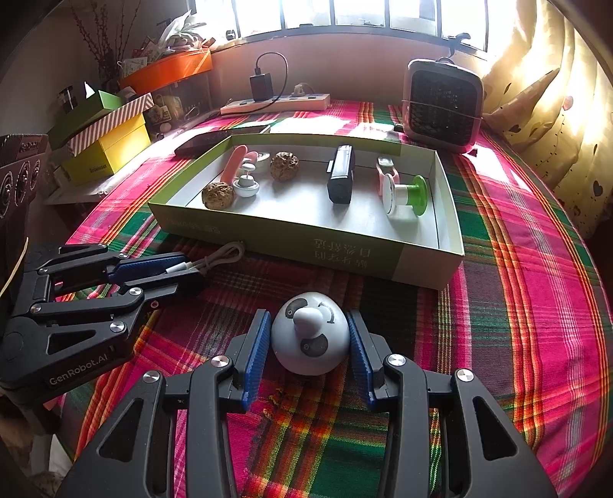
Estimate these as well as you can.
Q1. Measuring x from the photo's centre, increasing to the left, is the small heater at (443, 95)'s horizontal error negative or positive? Return JSON.
A1. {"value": "negative"}

Q2. Turning the picture 90 degrees anticlockwise into portrait, which half would hold the shallow green-sided cardboard box at (428, 263), the top or bottom? Return JSON.
A2. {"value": "top"}

Q3. If a scanner read this picture from top to bottom, which of the white dome-shaped toy at (309, 334) or the power strip at (318, 101) would get scanned last? Return JSON.
A3. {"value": "the white dome-shaped toy"}

Q4. If a cover slid in from the right edge of the image, would the small heater at (443, 95) be hidden after or before the power strip at (318, 101)? Return JSON.
A4. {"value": "before"}

Q5. If the shallow green-sided cardboard box at (428, 263) swapped spots with whatever lies at the centre of the frame, would the shallow green-sided cardboard box at (428, 263) head right or left? Return JSON.
A5. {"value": "left"}

